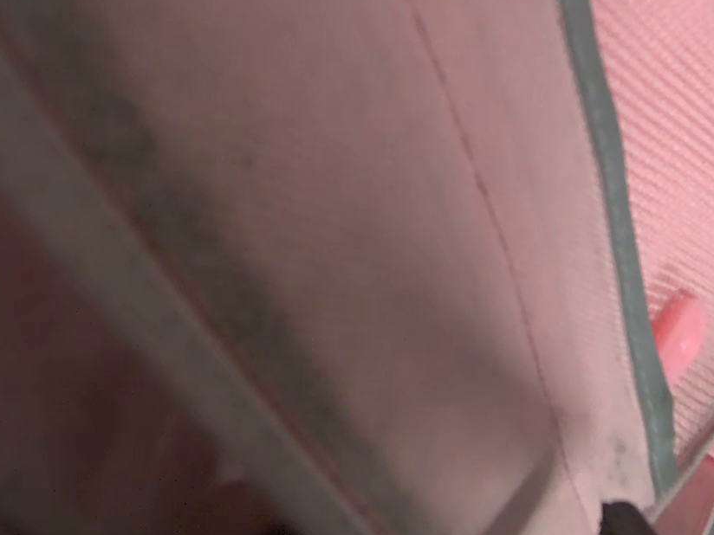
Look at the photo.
What distance separates the surface at (337, 525) from the camera? Answer in a sentence.
Answer: It's 3.3 in away.
Which is nearer in depth, the surface at (331, 529) or the surface at (662, 415)? Answer in a sentence.
Answer: I'd say the surface at (331, 529).
Work out how far the surface at (621, 248) is from the surface at (699, 203). Tell me briefly.
Answer: Around 0.9 in, point to point.
